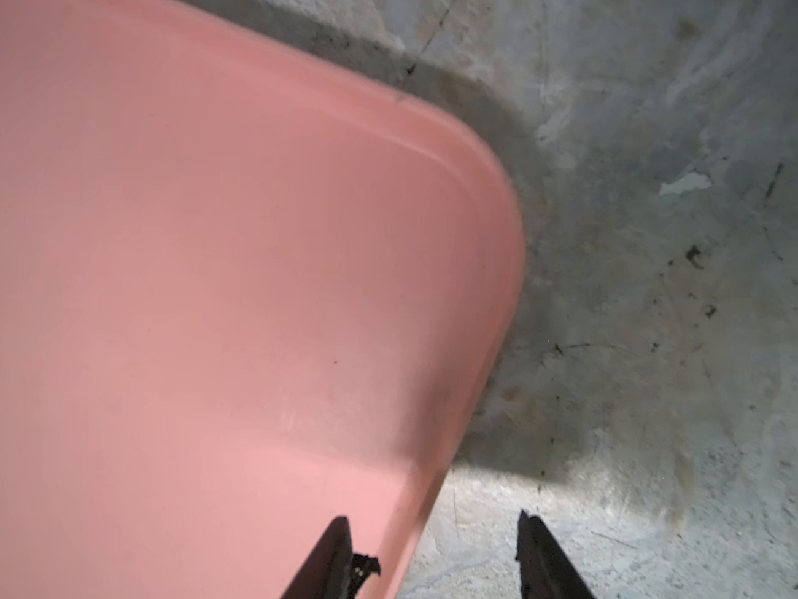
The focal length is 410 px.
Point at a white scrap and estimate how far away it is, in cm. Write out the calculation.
Position in the image: (693, 181)
Endpoints: (660, 188), (709, 177)
Size in pixels = √((709 − 660)² + (188 − 177)²) = 50 px
Physical size ≈ 1.1 cm
Distance = focal length × physical size ÷ size in pixels = 410 × 1.1 ÷ 50 = 9.0 cm
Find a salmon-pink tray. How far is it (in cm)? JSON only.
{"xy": [177, 253], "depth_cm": 11.6}
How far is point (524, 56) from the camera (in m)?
0.098
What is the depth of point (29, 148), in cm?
11.7
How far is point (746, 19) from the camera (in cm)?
9.2
